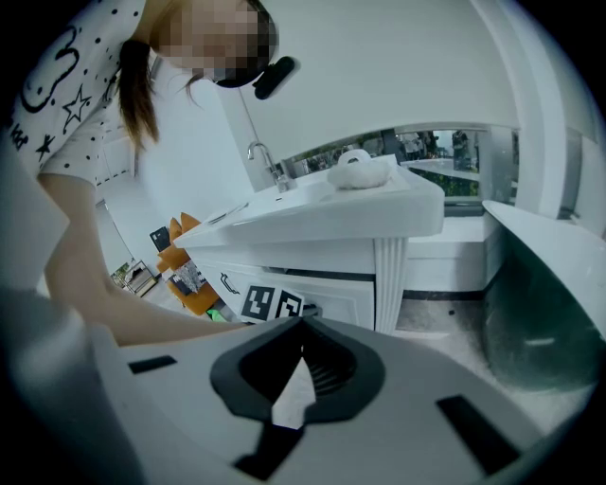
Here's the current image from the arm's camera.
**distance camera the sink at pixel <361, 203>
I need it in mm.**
about 142mm

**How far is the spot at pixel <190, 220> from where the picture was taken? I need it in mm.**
about 1072mm

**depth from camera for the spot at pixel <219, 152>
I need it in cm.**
about 78.2cm

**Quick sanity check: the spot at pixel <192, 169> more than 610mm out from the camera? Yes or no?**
yes

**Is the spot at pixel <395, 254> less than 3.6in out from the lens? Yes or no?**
no

